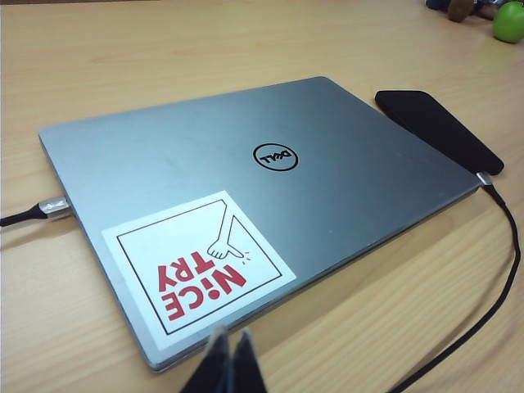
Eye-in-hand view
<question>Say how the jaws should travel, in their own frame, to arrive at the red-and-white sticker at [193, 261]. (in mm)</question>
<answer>Left by 38 millimetres, down by 67 millimetres, forward by 117 millimetres</answer>
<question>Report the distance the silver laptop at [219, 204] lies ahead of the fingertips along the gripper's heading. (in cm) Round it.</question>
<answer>Approx. 17 centimetres</answer>
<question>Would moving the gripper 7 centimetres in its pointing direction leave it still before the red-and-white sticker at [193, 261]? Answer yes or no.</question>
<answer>Yes</answer>
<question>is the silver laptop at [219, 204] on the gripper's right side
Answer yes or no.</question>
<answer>No</answer>
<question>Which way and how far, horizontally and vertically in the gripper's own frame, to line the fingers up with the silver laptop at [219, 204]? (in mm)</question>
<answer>Left by 29 millimetres, down by 56 millimetres</answer>
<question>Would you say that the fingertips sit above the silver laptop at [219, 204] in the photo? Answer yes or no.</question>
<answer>No</answer>
